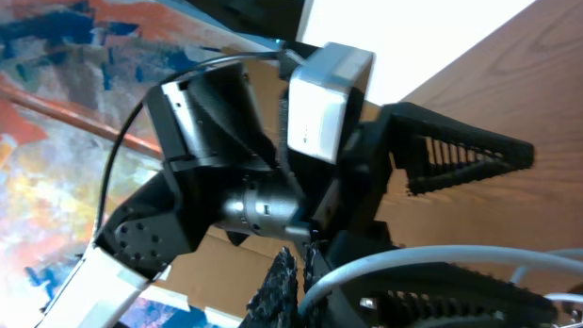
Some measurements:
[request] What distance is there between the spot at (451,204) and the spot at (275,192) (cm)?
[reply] They're about 42.0 centimeters apart.
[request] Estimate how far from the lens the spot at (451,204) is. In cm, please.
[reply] 50.5 centimeters or so.
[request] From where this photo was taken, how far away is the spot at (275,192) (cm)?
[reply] About 19.2 centimeters.
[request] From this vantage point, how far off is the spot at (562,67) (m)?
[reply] Depth: 0.391 meters.
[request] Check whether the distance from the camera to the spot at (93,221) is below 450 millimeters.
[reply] no
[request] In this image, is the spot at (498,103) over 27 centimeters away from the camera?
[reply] yes
